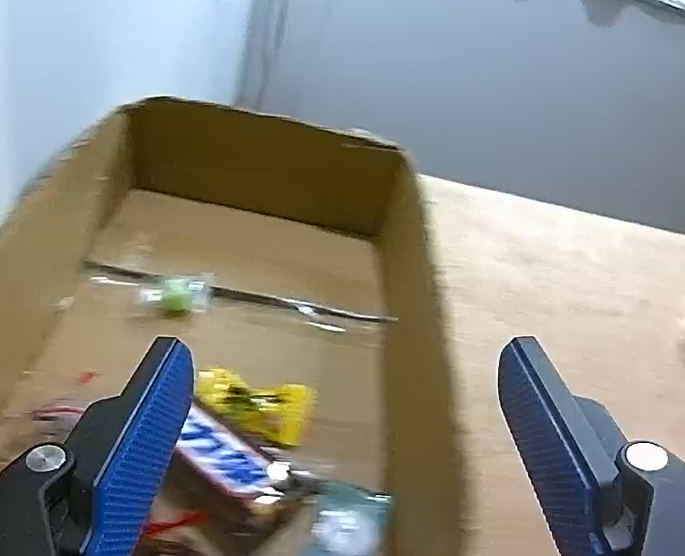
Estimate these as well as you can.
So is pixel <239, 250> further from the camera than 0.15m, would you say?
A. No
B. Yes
B.
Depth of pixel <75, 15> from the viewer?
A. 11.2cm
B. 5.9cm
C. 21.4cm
C.
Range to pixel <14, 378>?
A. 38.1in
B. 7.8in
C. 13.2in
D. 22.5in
B.
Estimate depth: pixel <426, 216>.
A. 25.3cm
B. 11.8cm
A.
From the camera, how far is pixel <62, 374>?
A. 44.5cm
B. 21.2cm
B.
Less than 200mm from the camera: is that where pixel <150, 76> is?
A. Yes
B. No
B.
